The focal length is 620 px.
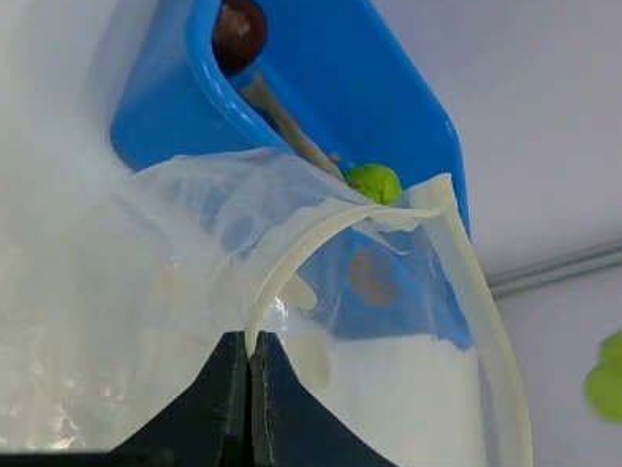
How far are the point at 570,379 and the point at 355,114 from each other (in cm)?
49.2

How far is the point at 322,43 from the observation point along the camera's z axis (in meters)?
0.661

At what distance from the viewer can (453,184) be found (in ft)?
2.342

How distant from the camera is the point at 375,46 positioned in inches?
26.26

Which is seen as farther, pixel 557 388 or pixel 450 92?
pixel 557 388

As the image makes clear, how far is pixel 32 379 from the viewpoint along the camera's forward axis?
31.9 cm

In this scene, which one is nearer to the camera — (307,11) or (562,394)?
(307,11)

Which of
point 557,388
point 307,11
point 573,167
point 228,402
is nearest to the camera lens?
point 228,402

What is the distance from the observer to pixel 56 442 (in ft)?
1.010

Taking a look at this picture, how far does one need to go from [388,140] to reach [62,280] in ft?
1.593

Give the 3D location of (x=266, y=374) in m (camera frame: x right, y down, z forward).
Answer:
(-0.008, 0.026, 0.112)

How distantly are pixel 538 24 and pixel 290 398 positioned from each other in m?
0.677

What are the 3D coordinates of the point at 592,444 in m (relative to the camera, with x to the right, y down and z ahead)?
(0.366, 0.276, 0.829)

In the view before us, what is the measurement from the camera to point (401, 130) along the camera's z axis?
75.0 cm

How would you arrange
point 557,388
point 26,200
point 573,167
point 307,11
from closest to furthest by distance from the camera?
point 26,200
point 307,11
point 573,167
point 557,388

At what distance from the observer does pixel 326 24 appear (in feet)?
2.118

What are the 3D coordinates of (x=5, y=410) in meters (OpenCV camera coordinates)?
(-0.161, 0.094, 0.306)

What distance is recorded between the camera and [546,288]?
3.296 ft

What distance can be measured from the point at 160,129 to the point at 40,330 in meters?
0.158

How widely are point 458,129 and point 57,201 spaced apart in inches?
21.54

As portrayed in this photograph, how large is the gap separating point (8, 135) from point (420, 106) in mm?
477

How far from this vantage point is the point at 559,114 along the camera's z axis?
774 millimetres
